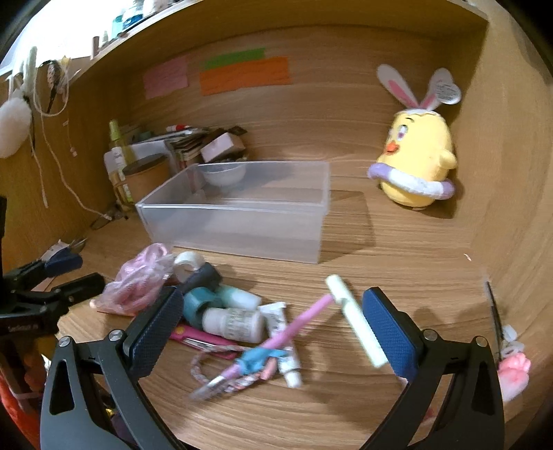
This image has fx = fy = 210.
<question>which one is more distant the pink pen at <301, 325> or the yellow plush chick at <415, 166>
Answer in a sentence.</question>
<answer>The yellow plush chick is further.</answer>
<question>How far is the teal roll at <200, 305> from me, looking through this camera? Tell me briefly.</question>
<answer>Maybe 17.5 cm.</answer>
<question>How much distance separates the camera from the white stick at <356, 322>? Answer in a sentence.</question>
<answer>That's 16.7 cm.</answer>
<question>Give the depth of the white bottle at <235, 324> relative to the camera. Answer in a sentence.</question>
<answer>It's 16.4 cm away.</answer>
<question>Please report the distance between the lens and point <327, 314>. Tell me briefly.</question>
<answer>Around 19.3 cm.</answer>
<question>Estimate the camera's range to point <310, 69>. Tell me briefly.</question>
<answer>33.9 cm, roughly.</answer>
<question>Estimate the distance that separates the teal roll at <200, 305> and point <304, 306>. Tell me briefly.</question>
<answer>roughly 10.1 cm</answer>
